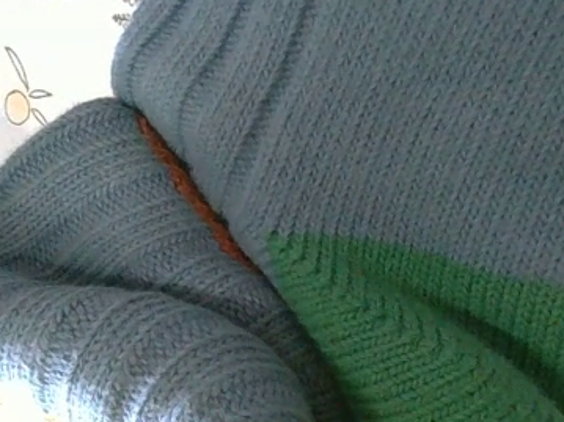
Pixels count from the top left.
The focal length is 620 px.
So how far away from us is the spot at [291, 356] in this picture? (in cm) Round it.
9 cm.
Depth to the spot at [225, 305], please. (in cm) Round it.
9 cm.
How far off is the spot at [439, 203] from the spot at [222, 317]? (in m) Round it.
0.03 m.
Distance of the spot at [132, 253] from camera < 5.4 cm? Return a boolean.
False
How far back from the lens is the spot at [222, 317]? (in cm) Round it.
8 cm.
